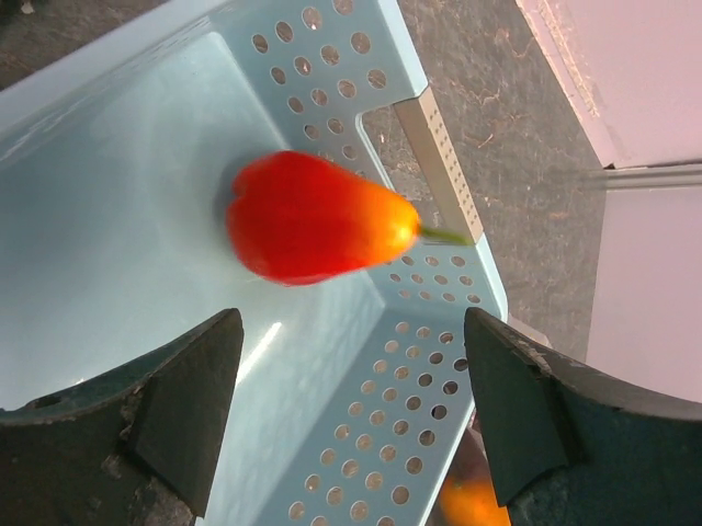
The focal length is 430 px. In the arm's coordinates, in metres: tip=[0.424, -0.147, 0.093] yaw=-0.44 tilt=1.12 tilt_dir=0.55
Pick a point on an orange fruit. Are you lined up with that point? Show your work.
Orange fruit: pixel (466, 501)
Spot straight below the gripper: (227, 300)
Error right in the image ≈ 0.197 m
Error up in the image ≈ -0.179 m
Image right, in the arm's axes = (cos(yaw), sin(yaw)) = (cos(-0.44), sin(-0.44)) = (0.905, -0.426)
Image up, in the arm's axes = (-sin(yaw), cos(yaw)) = (0.426, 0.905)
Move = error right * image right + error up * image up = 0.197 * (0.905, -0.426) + (-0.179) * (0.426, 0.905) = (0.102, -0.246) m
New position = tip + move = (0.424, -0.147) + (0.102, -0.246) = (0.526, -0.393) m
Distance to move = sqrt(0.102^2 + (-0.246)^2) = 0.266 m
Lined up (within 0.02 m)? 0.266 >= 0.02, so no
